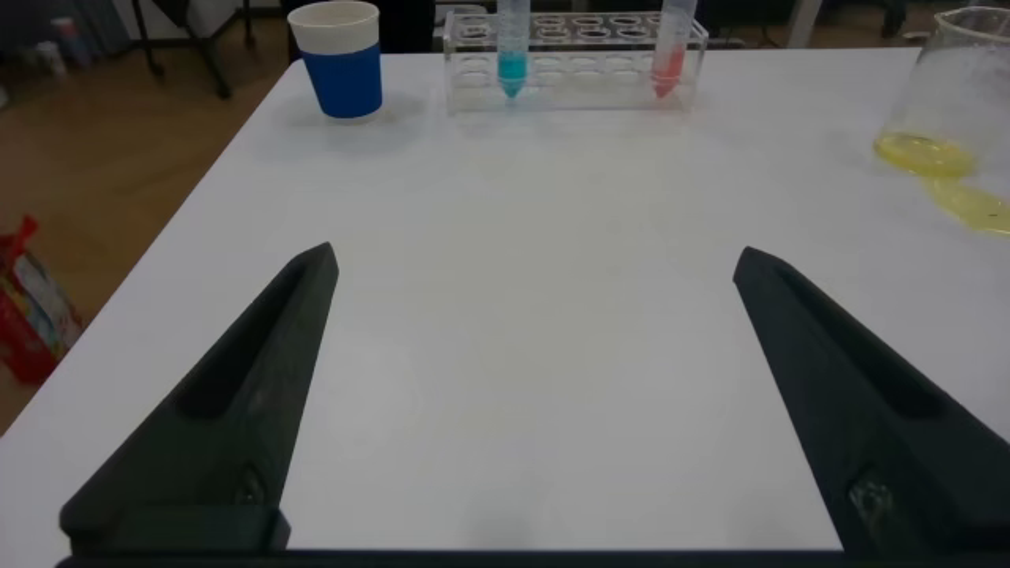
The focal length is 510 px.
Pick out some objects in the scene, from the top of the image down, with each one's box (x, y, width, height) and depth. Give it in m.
1. blue and white cup: [287, 0, 95, 121], 0.420 m
2. plastic centrifuge tube: [497, 0, 33, 98], 0.454 m
3. plastic centrifuge tube: [652, 0, 46, 98], 0.450 m
4. clear glass beaker: [874, 6, 136, 172], 0.374 m
5. clear plastic tube rack: [443, 13, 266, 101], 0.584 m

